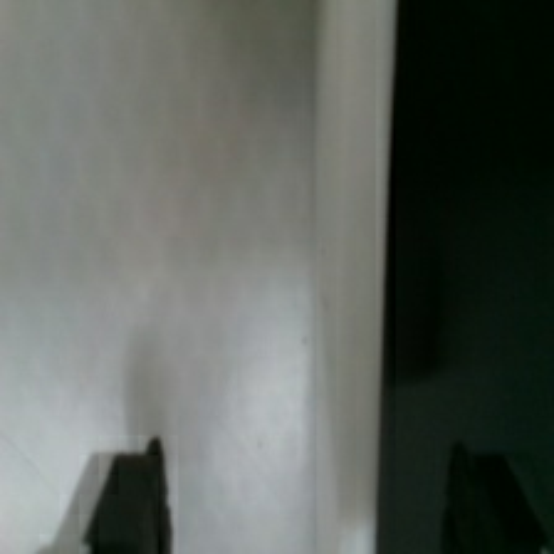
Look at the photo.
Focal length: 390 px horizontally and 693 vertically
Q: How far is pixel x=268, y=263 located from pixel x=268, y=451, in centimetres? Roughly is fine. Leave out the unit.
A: 3
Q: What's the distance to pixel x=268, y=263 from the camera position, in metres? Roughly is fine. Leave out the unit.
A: 0.09
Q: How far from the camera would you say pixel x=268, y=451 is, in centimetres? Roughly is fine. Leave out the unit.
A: 10
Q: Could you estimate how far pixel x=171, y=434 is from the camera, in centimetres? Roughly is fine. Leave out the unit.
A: 9
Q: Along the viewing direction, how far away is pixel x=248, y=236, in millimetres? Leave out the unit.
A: 86
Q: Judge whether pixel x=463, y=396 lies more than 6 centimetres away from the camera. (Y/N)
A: Y
